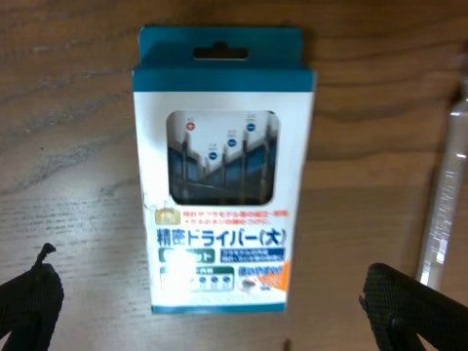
Q: Based on the wrist camera image, which vertical direction must the end effector shift to point directly at the blue-and-white box at pixel (222, 167)? Answer: up
Still short of the slim wrench at pixel (456, 167) after the jaws advance 2 inches straight ahead? Write 1 for yes and 0 for no. Answer: 1
Gripper needs to go left or right to reach the slim wrench at pixel (456, 167)? Answer: right
Quick check: fingertips to the blue-and-white box at pixel (222, 167), along the approach axis, how far? Answer: 2.5 inches
